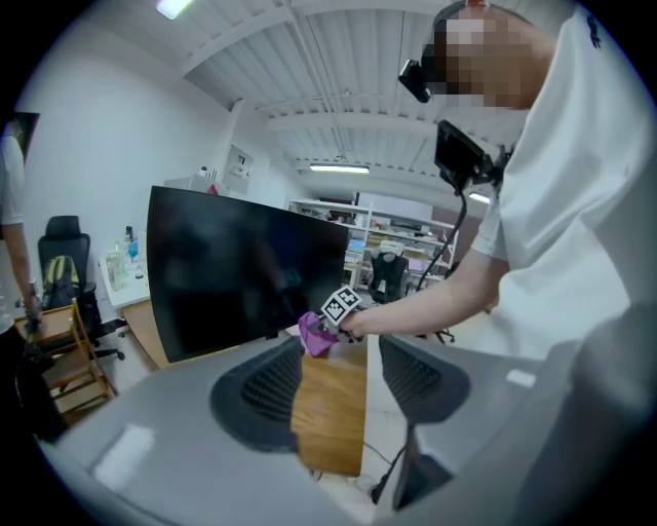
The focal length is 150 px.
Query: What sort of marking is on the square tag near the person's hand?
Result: It has a black and white blocky pattern, like a printed marker code.
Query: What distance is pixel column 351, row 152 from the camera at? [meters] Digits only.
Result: 2.53
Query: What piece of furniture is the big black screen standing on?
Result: A wooden desk or table
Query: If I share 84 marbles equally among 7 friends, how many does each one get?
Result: Each friend gets 12 marbles.
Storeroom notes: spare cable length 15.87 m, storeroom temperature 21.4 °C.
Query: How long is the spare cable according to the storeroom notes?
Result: 15.87 m
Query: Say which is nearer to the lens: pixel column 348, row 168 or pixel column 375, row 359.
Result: pixel column 375, row 359
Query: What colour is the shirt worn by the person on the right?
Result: The shirt is white.
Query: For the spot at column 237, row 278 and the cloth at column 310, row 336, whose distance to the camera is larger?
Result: cloth
